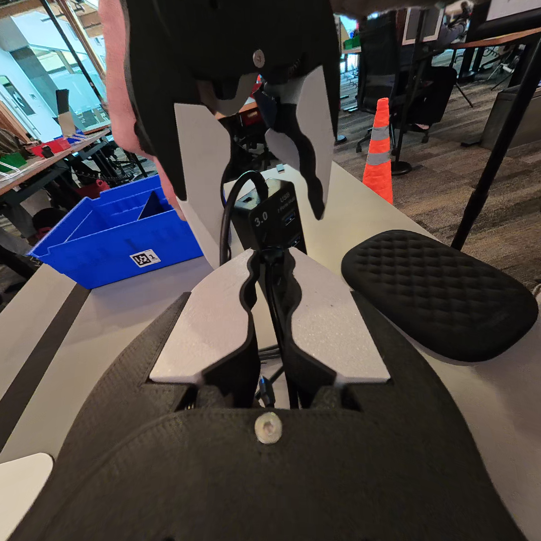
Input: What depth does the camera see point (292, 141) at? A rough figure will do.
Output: Approximately 15 cm.
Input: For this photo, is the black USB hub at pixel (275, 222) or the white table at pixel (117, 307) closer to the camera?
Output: Going with the black USB hub.
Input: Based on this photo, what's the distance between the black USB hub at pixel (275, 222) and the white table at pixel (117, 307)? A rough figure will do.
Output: They're about 34 cm apart.
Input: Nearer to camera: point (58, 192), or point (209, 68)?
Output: That's point (209, 68).
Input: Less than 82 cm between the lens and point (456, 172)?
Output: nope
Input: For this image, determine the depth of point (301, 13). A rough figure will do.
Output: 10 cm.
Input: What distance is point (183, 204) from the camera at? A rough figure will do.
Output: Close to 12 cm.
